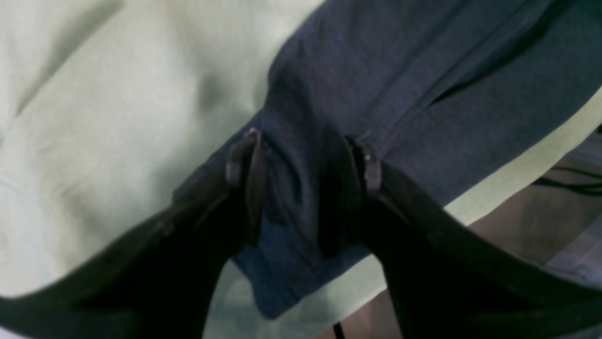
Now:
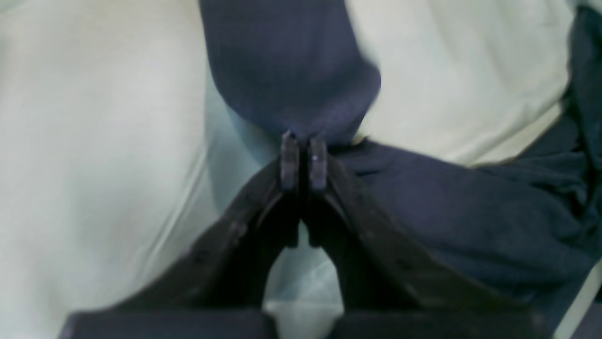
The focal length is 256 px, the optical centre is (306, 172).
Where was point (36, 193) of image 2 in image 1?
out of view
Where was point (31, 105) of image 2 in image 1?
out of view
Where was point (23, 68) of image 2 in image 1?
out of view
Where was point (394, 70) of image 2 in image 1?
out of view
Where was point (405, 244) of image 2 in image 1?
on the gripper
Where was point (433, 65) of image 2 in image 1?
out of view
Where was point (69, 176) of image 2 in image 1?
out of view
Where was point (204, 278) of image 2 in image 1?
on the gripper
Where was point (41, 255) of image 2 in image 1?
out of view
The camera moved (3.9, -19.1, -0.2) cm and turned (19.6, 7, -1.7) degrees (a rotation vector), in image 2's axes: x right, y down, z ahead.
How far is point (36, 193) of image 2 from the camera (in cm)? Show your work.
In image 1: out of view, so can't triangulate
Depth by eye ≈ 14.0 cm
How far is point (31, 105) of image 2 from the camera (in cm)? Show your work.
In image 1: out of view, so can't triangulate
Depth by eye ≈ 14.2 cm
